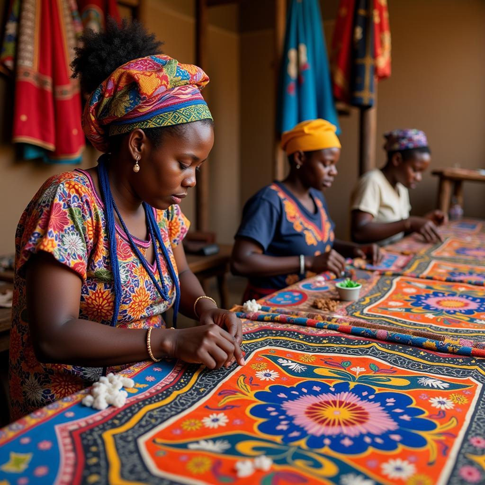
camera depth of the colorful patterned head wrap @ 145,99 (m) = 1.46
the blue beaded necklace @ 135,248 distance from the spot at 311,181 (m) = 1.06
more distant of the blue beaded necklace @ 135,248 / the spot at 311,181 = spot at 311,181
